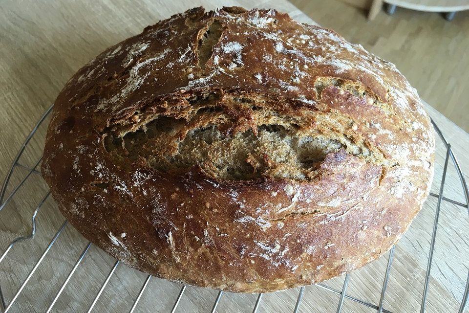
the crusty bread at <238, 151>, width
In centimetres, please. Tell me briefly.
It's about 26.5 cm across.
